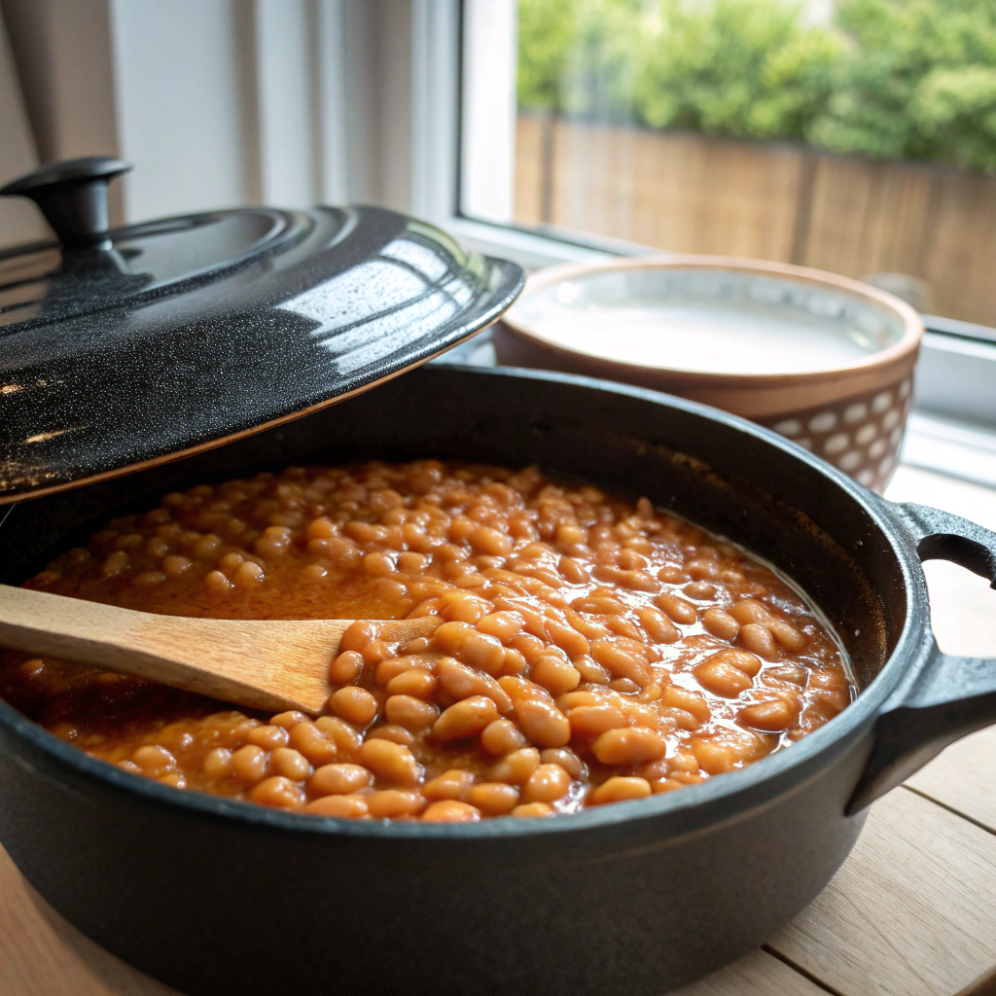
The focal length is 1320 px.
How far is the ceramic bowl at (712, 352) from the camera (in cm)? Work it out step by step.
Edge pixels: (528, 279), (909, 408)
Physical size ≈ 13.5 cm
Size in pixels = sqrt((909 - 528)^2 + (408 - 279)^2) = 402 px
Depth = focal length * physical size / size in pixels = 1320 * 13.5 / 402 = 44.3 cm
